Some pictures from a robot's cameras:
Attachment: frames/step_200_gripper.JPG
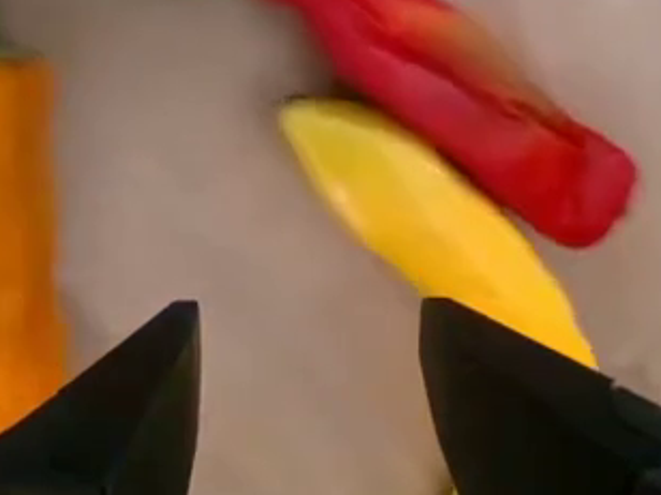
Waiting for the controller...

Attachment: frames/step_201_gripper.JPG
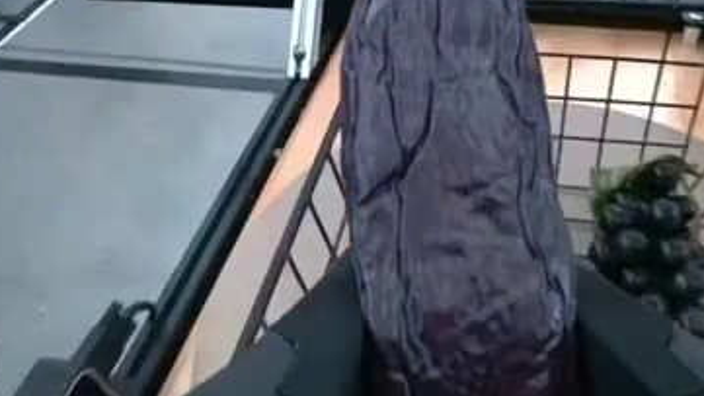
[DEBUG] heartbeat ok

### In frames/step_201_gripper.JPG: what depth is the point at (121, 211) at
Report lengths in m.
1.691

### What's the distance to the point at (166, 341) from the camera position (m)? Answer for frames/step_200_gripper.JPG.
0.089

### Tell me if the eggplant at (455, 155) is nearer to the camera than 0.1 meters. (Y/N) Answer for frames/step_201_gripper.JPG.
Y

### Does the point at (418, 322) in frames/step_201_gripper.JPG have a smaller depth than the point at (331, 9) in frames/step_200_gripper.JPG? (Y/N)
Y

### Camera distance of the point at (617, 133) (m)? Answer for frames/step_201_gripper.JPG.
0.444

